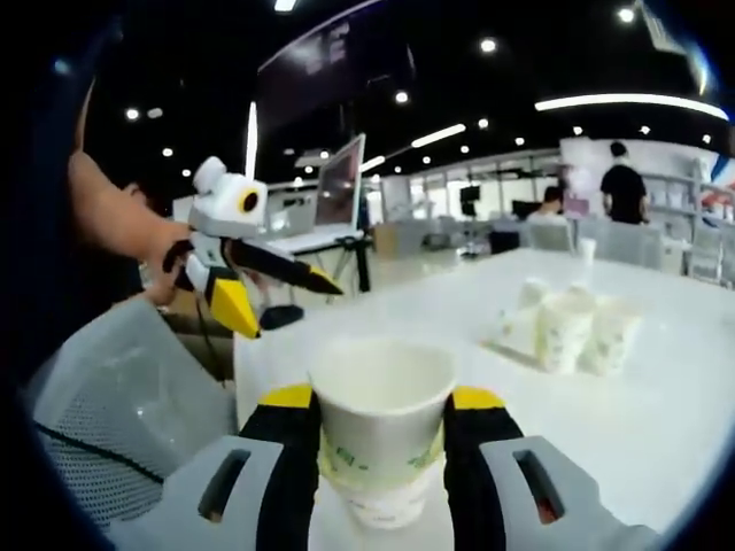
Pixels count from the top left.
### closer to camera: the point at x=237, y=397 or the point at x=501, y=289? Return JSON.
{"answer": "point at x=237, y=397"}

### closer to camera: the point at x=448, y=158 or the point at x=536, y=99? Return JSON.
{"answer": "point at x=536, y=99"}

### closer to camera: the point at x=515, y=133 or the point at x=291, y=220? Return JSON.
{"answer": "point at x=515, y=133"}

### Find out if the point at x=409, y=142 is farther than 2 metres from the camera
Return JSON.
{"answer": true}

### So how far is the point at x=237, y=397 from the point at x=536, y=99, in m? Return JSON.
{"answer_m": 4.38}

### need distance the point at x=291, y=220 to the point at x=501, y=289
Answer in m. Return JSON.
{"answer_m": 5.71}

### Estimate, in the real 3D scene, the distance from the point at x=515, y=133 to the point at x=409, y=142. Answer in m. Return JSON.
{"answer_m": 2.31}

